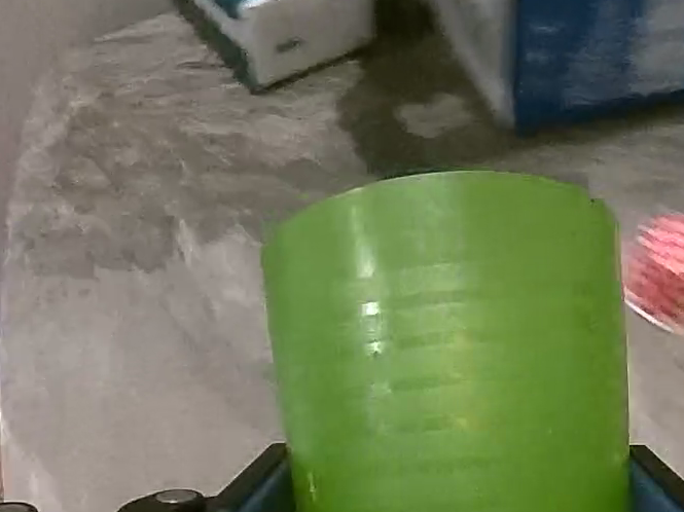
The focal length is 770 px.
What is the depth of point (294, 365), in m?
0.122
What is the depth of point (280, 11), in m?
0.418
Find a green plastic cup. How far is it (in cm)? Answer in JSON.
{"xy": [442, 316], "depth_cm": 11.2}
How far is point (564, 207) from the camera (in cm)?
11.9
